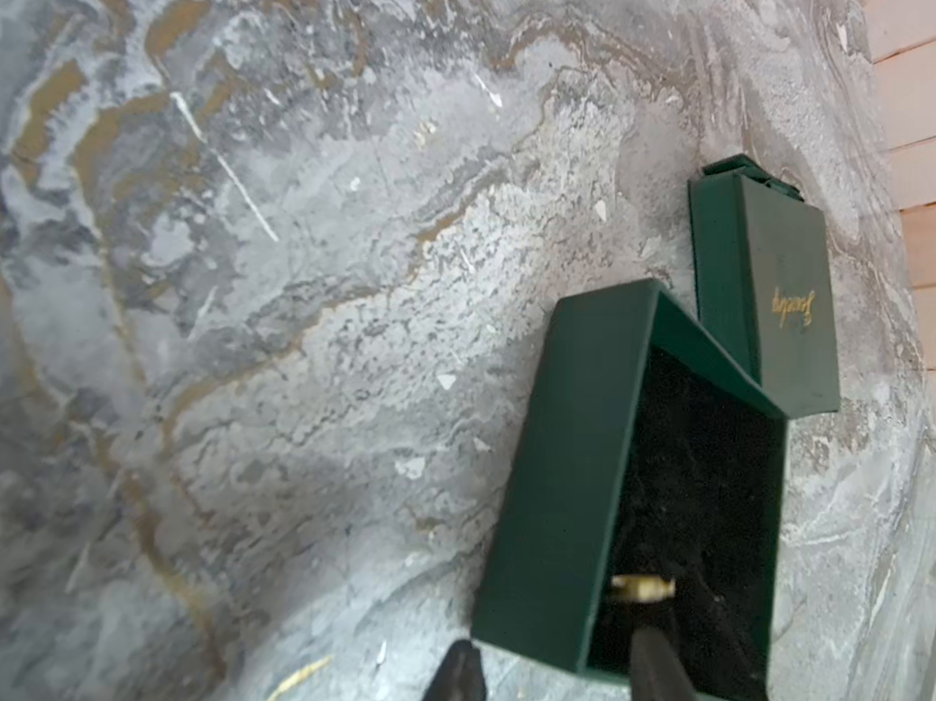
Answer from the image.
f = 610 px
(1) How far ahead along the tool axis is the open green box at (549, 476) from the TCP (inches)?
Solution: 1.8 in
